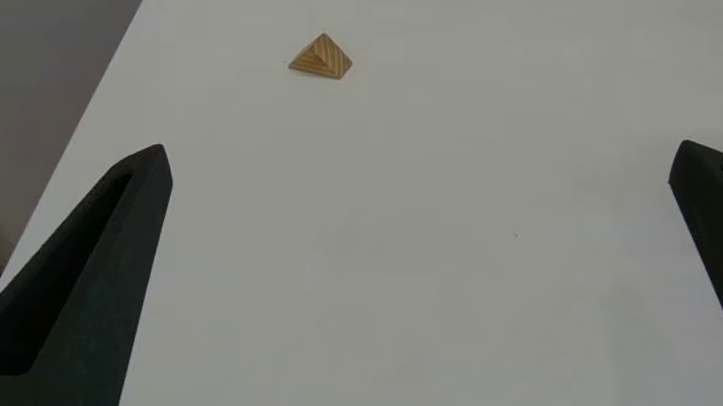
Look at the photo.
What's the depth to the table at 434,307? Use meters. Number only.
0.378
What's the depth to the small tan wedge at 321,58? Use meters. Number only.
0.531
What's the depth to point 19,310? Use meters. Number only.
0.081
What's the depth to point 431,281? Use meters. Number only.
0.391
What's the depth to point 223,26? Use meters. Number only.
0.589
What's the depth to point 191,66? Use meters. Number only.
0.548
